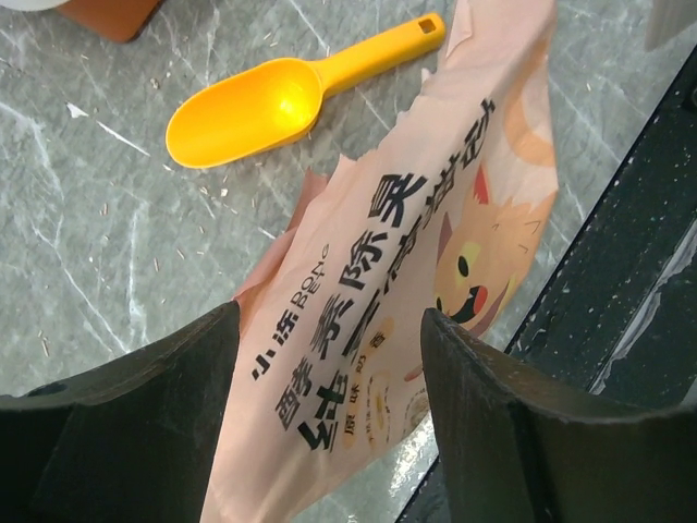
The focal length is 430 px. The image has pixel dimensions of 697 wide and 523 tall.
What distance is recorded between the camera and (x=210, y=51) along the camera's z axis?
0.370 metres

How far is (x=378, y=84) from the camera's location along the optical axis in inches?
13.82

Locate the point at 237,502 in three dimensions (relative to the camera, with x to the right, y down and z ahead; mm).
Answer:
(-38, 82, 146)

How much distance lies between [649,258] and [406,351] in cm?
22.6

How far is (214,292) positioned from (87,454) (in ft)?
0.951

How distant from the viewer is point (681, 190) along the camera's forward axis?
316 millimetres

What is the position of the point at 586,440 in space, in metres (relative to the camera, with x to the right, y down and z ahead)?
(0.027, 0.020, 0.047)

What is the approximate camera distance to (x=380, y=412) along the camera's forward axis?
200 millimetres

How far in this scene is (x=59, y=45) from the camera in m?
0.386

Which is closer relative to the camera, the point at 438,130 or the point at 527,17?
the point at 438,130

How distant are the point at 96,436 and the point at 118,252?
0.332m

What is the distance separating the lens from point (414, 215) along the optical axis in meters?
0.157

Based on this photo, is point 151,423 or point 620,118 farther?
point 620,118

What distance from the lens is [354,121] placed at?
13.76 inches

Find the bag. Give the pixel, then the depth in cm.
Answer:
[370,251], 15.8 cm

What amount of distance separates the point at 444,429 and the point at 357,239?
3.05 inches

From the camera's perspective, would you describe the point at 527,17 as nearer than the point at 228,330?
No

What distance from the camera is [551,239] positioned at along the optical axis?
0.323m
